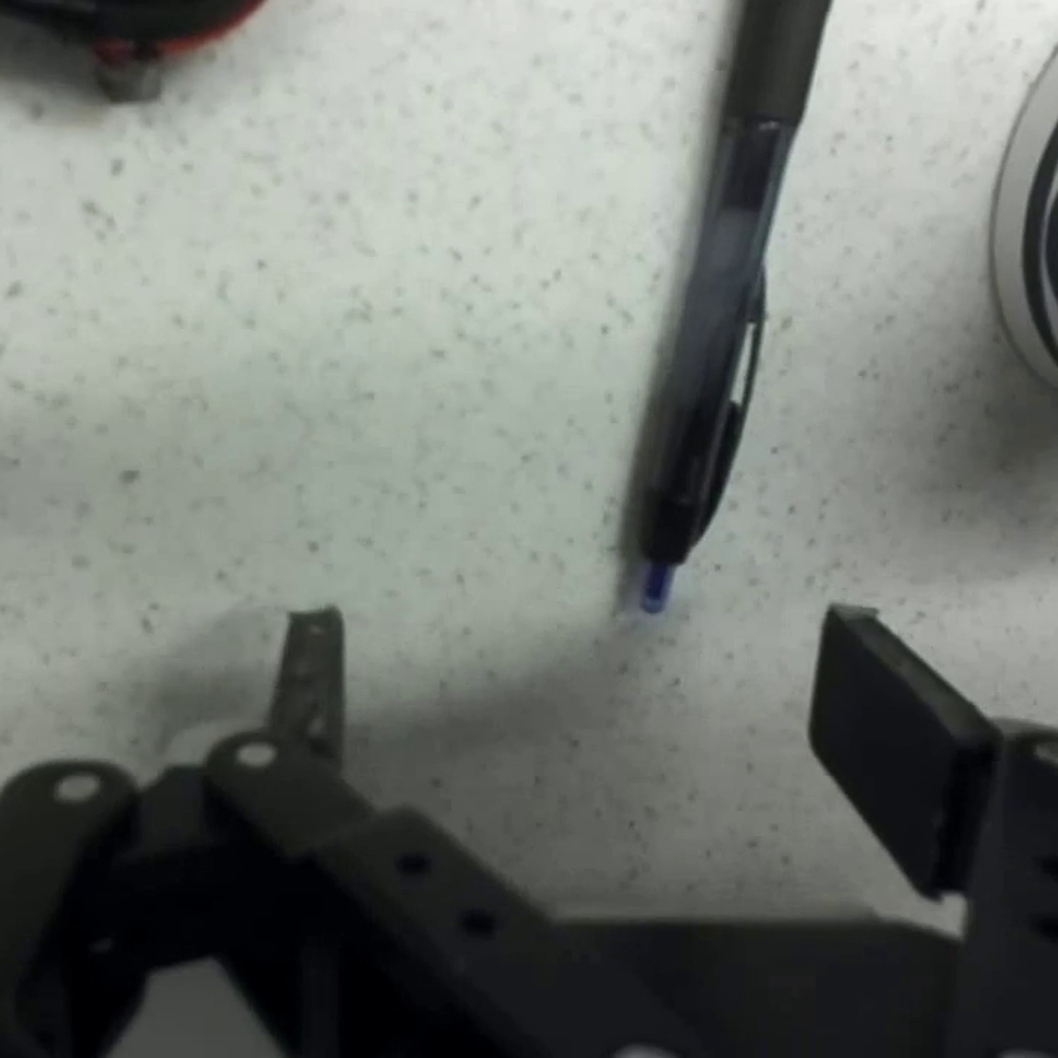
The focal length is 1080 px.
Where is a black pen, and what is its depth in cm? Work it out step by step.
Position in the image: (685, 494)
Edge pixels: (686, 294), (763, 311)
Size in pixels = √((763 − 686)² + (311 − 294)²) = 79 px
Actual size ≈ 1.3 cm
Distance = focal length × actual size ÷ size in pixels = 1080 × 1.3 ÷ 79 = 17.8 cm
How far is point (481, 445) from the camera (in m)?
0.177
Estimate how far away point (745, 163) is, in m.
0.167
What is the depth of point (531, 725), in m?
0.200
